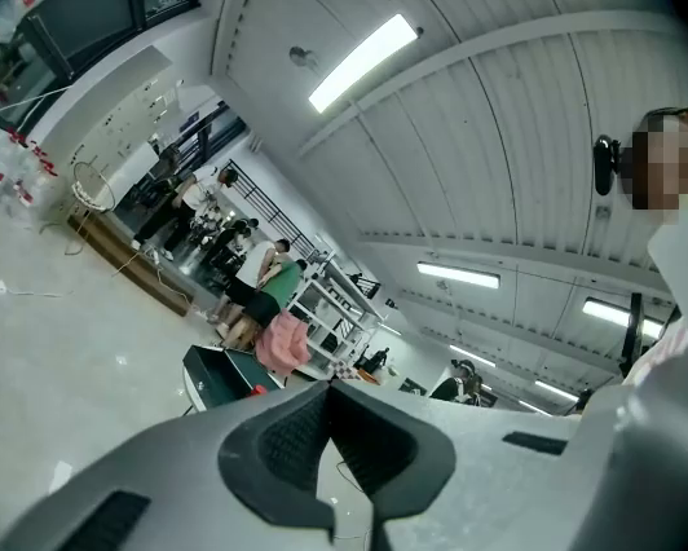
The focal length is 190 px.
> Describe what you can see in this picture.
A tilted wide-angle view past dark gripper jaws shows a large indoor room with several people gathered near white shelving, something pink beside them, and someone partly visible at the right edge.
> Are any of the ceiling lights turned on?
Yes, several are lit.
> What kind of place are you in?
You are in a large indoor workspace with a pale, shiny floor and a ribbed white ceiling.
> Which one's further back, the spot at (427, 287) or the box seen at (216, 373)? Tell me briefly.
The spot at (427, 287), by depth.
> Tell me how far it is between the spot at (481, 192) and the box seen at (216, 373). Answer in metres. Tell me briefly.
2.55 m or so.
